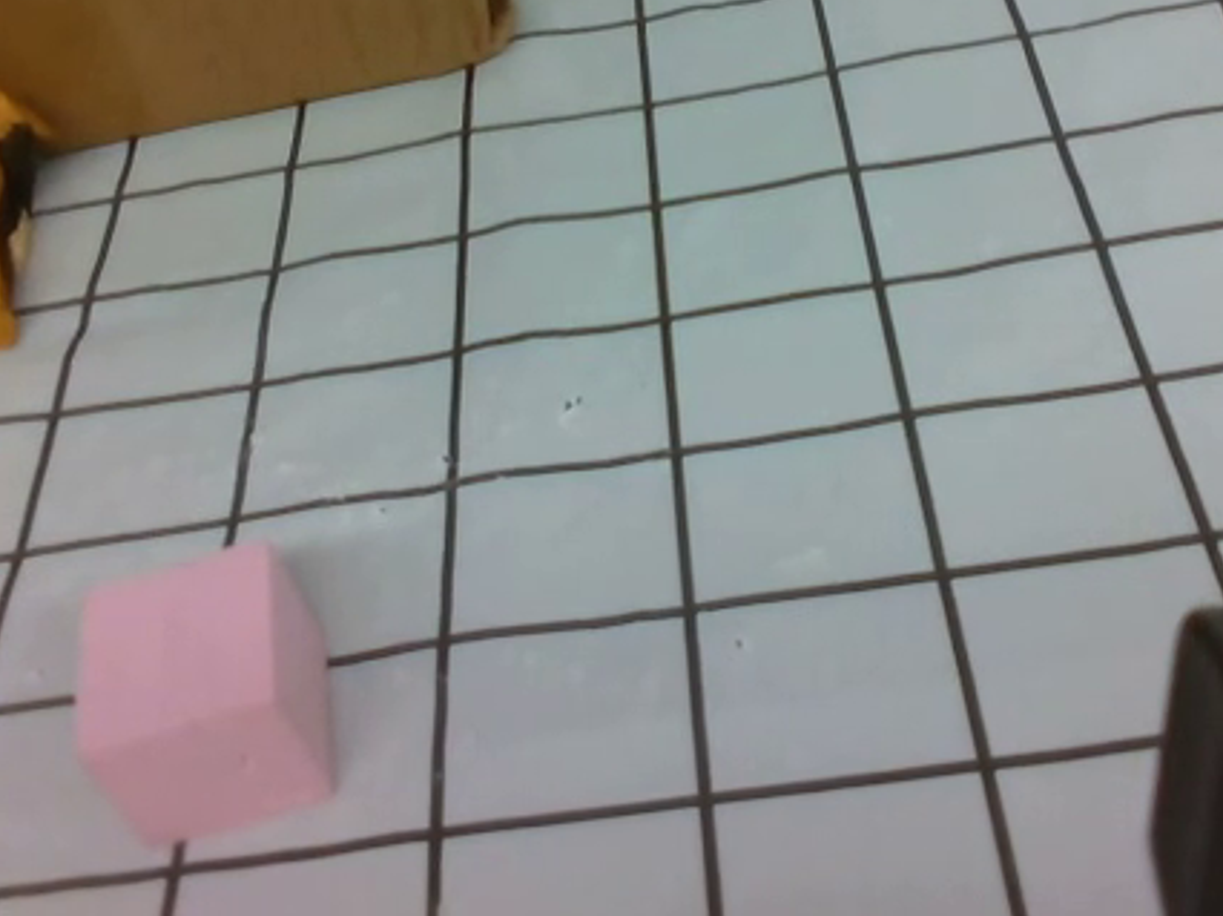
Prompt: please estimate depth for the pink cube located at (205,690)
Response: 321 mm.

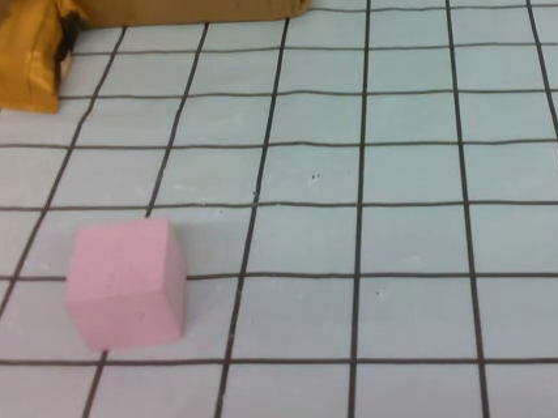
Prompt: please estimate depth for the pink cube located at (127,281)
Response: 312 mm.

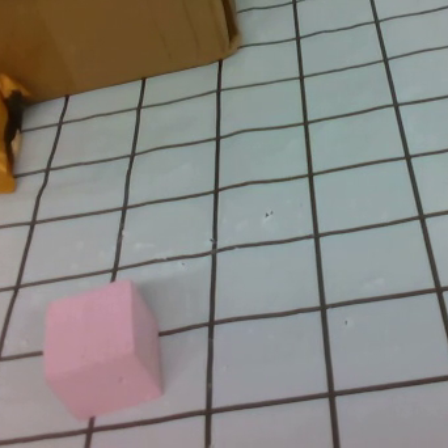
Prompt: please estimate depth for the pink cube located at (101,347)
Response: 321 mm.

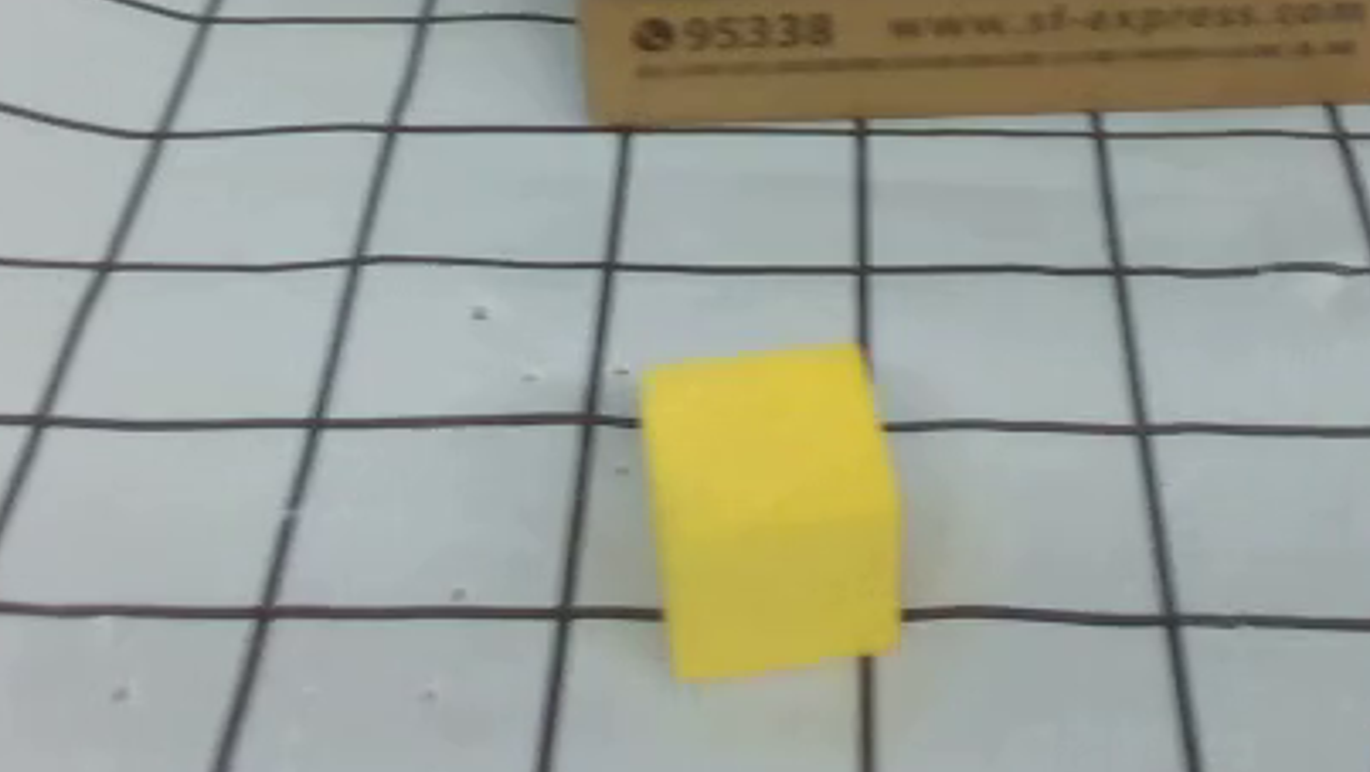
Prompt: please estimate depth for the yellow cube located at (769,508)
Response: 310 mm.

